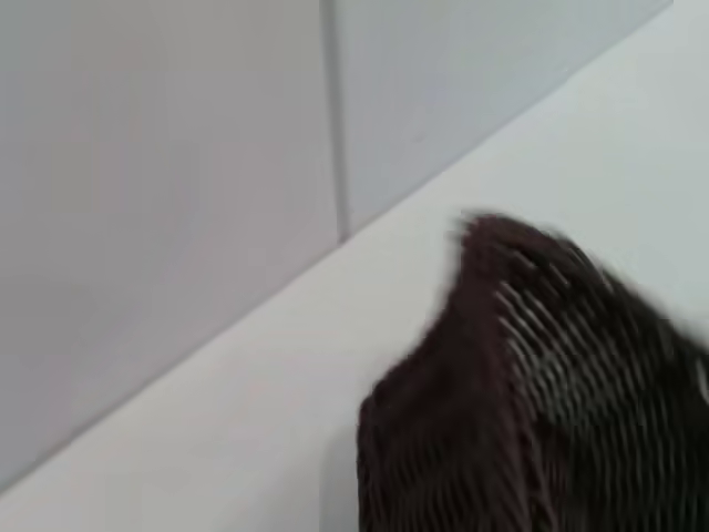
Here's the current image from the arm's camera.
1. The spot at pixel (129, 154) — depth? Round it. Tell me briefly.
Measured from the camera, the spot at pixel (129, 154) is 12 inches away.
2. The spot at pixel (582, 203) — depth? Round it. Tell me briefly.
Measured from the camera, the spot at pixel (582, 203) is 19 inches away.
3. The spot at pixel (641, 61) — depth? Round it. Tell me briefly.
Measured from the camera, the spot at pixel (641, 61) is 22 inches away.
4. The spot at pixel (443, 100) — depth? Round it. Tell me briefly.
Measured from the camera, the spot at pixel (443, 100) is 18 inches away.
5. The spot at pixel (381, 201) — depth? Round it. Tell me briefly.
Measured from the camera, the spot at pixel (381, 201) is 18 inches away.
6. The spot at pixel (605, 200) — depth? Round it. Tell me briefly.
Measured from the camera, the spot at pixel (605, 200) is 19 inches away.
